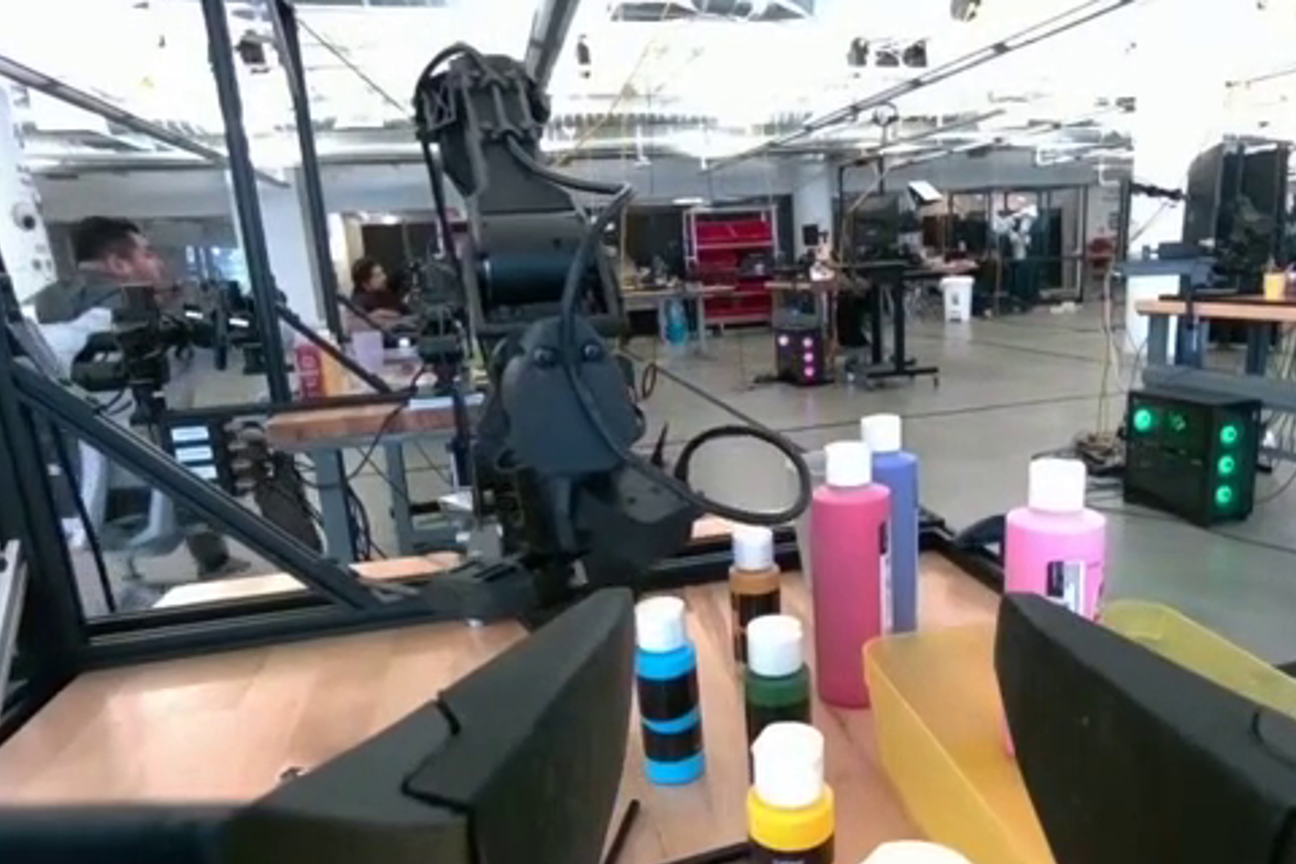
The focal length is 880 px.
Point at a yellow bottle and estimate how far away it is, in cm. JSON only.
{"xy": [792, 822], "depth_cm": 32.6}
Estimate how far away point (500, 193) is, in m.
0.505
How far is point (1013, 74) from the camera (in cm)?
522.1
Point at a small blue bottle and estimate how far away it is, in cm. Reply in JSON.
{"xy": [668, 679], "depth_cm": 46.1}
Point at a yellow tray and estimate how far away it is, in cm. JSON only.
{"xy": [949, 765], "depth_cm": 37.1}
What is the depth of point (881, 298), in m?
5.570
